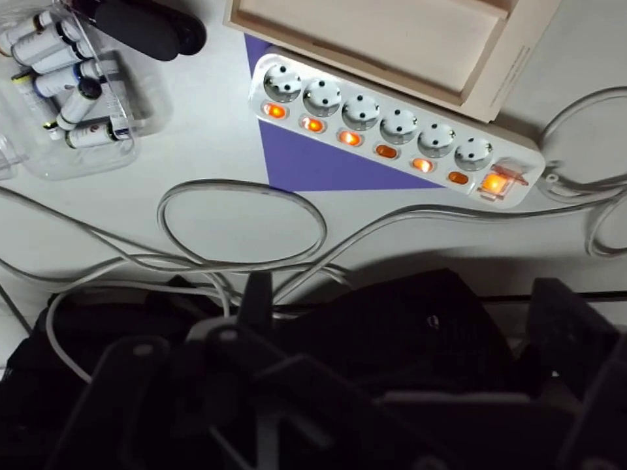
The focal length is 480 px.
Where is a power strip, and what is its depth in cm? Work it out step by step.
Position in the image: (312, 100)
Edges: (253, 75), (535, 182)
Size in pixels = sqrt((535 - 253)^2 + (182 - 75)^2) = 302 px
Physical size ≈ 31.3 cm
Depth = focal length * physical size / size in pixels = 480 * 31.3 / 302 = 49.7 cm
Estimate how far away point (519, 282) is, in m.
0.640
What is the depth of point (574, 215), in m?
0.571
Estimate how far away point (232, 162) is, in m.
0.586
